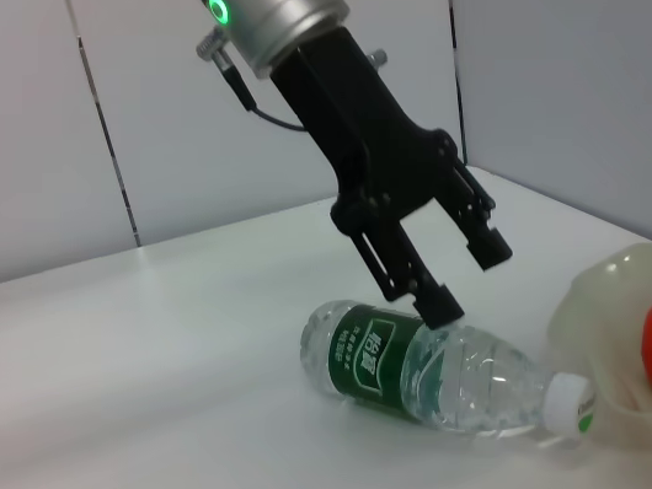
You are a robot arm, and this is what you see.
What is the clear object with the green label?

A plastic water bottle

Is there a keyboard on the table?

No, there is no keyboard in view.

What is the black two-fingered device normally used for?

Gripping and picking up objects

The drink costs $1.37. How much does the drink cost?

The drink costs $1.37.

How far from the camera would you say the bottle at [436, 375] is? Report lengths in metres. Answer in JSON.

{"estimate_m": 0.412}

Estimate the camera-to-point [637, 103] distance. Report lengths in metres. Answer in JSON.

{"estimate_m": 0.605}

